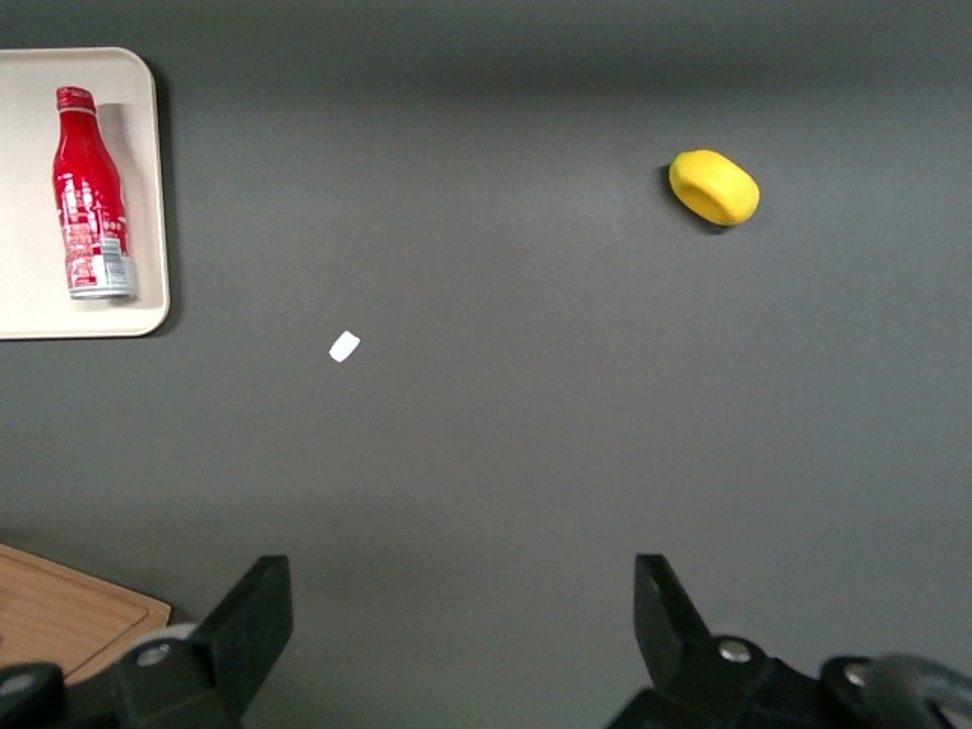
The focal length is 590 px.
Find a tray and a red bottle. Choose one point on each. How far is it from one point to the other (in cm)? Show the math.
Tray: pixel (38, 310), depth ≈ 57.5 cm
Red bottle: pixel (85, 173), depth ≈ 52.6 cm
Difference in the image plane ≈ 14.4 cm
Depth difference = 57.5 - 52.6 = 4.9 cm
Distance = √(difference in the image plane² + depth difference²) = √(14.4² + 4.9²) = 15.2 cm
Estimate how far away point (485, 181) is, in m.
0.564
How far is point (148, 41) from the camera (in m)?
0.560
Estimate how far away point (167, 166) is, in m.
0.569
